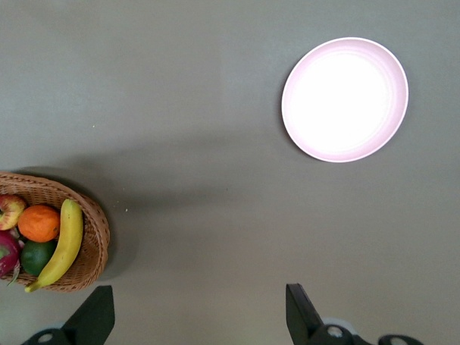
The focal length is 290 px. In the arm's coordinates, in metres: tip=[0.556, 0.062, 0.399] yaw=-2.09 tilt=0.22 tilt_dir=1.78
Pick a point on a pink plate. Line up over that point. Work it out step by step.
Pink plate: pixel (344, 101)
Spot straight below the gripper: (246, 160)
Gap right in the picture ≈ 0.164 m
Gap up in the picture ≈ 0.103 m
Picture right, in the arm's axes = (cos(yaw), sin(yaw)) = (cos(-2.09), sin(-2.09)) = (-0.496, -0.868)
Picture up, in the arm's axes = (-sin(yaw), cos(yaw)) = (0.868, -0.496)
Move = gap right · picture right + gap up · picture up = 0.164 · (-0.496, -0.868) + 0.103 · (0.868, -0.496) = (0.008, -0.193) m
New position = tip + move = (0.556, 0.062) + (0.008, -0.193) = (0.564, -0.131) m
Length of the move = √(0.008² + (-0.193)²) = 0.193 m
Lined up already (within 0.02 m)? 0.193 ≥ 0.02, so no
